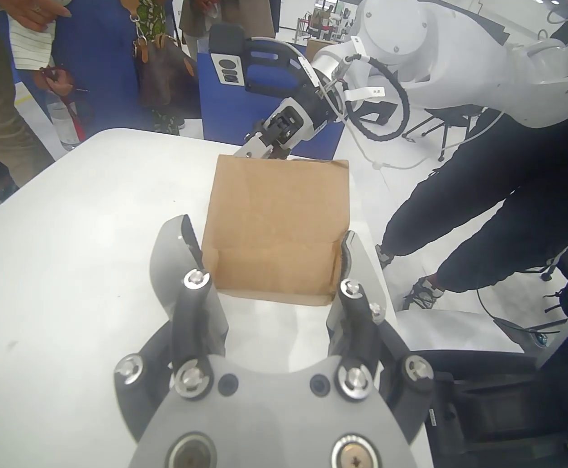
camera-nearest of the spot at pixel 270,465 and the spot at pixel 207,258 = spot at pixel 270,465
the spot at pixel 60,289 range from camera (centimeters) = 23
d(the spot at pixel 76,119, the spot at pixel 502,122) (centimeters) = 105
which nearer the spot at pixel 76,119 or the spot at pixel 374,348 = spot at pixel 374,348
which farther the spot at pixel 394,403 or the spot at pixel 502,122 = spot at pixel 502,122
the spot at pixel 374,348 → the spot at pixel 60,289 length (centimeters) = 33
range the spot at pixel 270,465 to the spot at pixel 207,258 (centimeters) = 9
